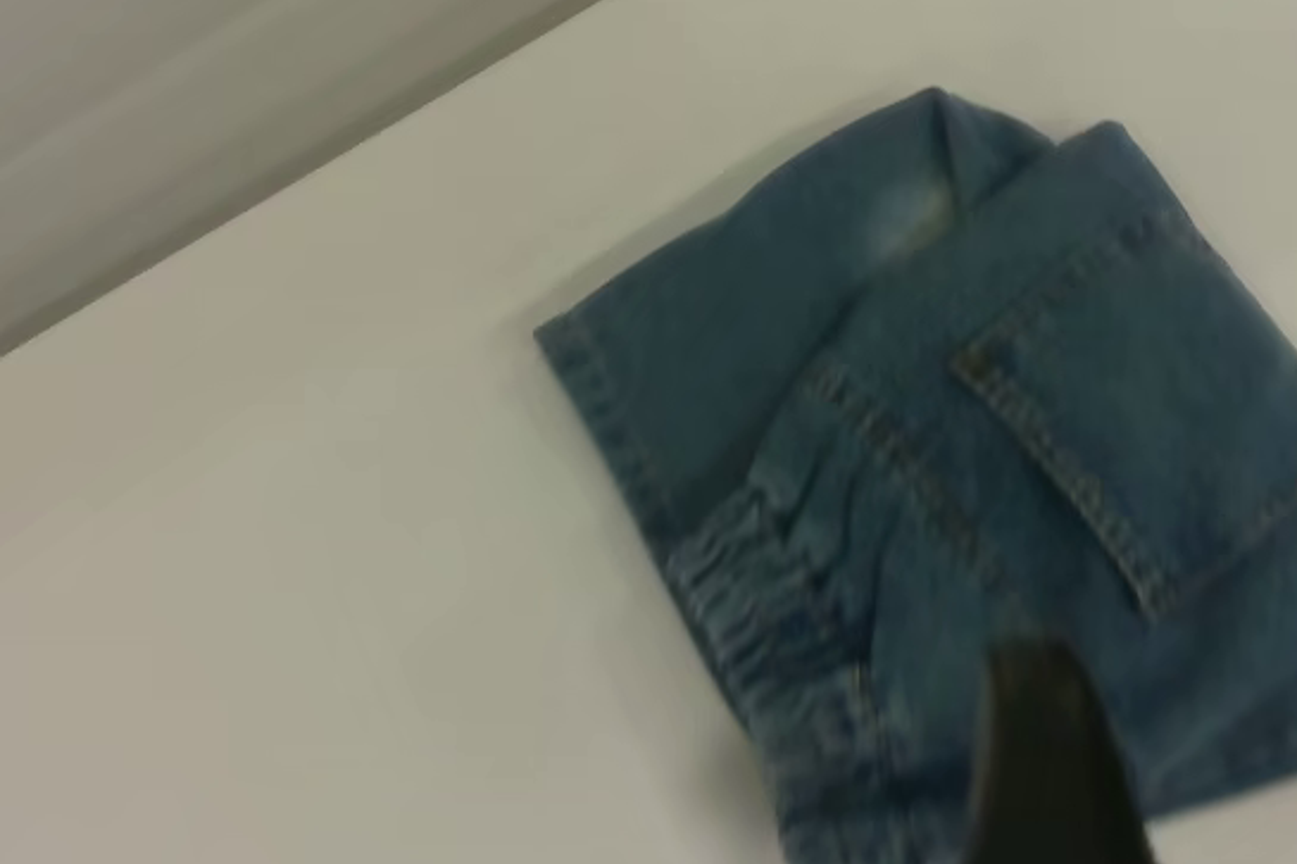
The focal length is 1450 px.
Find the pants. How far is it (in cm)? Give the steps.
Location: (1024, 451)
Opposite edges: (840, 130), (1168, 815)
Size in the image = √((1168 - 840)² + (815 - 130)²) = 759 px
Real size ≈ 28.4 cm
Depth = focal length × real size / size in the image = 1450 × 28.4 / 759 = 54.3 cm
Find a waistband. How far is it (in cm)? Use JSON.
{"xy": [786, 641], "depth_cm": 49.4}
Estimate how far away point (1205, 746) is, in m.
0.521
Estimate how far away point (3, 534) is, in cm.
56.7
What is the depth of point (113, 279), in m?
0.619
